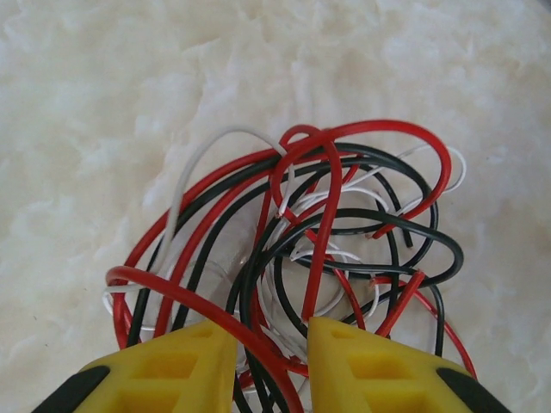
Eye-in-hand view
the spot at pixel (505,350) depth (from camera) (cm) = 18
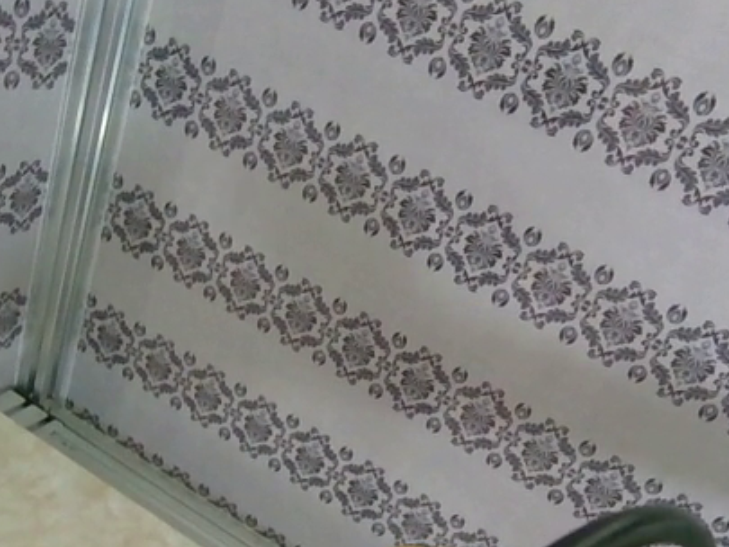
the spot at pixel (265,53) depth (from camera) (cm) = 58
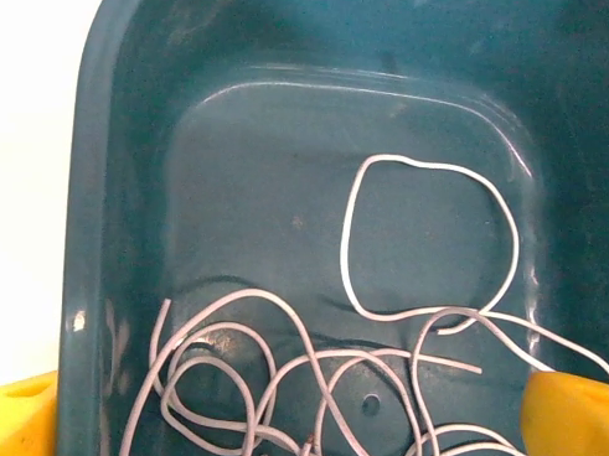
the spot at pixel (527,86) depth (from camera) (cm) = 17
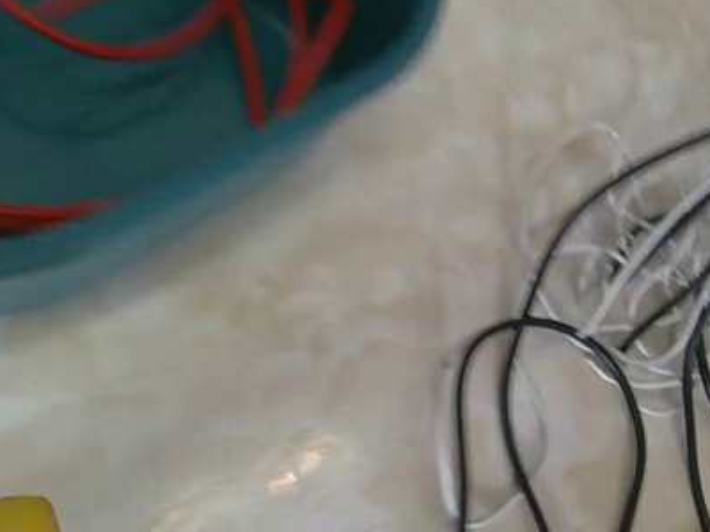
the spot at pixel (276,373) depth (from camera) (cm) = 19
